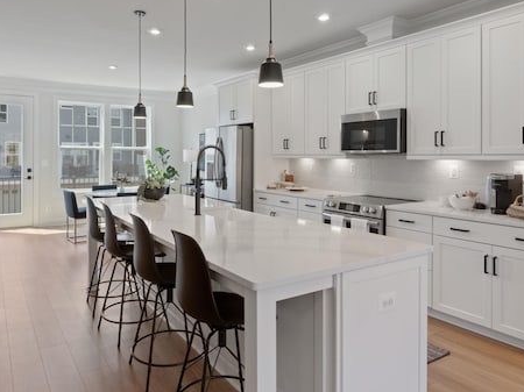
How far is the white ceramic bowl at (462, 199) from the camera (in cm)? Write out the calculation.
Edge pixels: (448, 200), (476, 200)
True size ≈ 23.4 cm
Size in the image = 476 − 448 = 28 px
Focal length ≈ 410 px
Depth = focal length × true size ÷ size in the image = 410 × 23.4 ÷ 28 = 342.6 cm
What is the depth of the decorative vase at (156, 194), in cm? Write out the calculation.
Edge pixels: (142, 194), (166, 192)
True size ≈ 23.4 cm
Size in the image = √((166 − 142)² + (194 − 192)²) = 24 px
Depth = focal length × true size ÷ size in the image = 410 × 23.4 ÷ 24 = 399.8 cm
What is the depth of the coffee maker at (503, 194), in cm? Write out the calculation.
Edge pixels: (503, 173), (503, 214)
True size ≈ 31.4 cm
Size in the image = 214 − 173 = 41 px
Depth = focal length × true size ÷ size in the image = 410 × 31.4 ÷ 41 = 314.0 cm
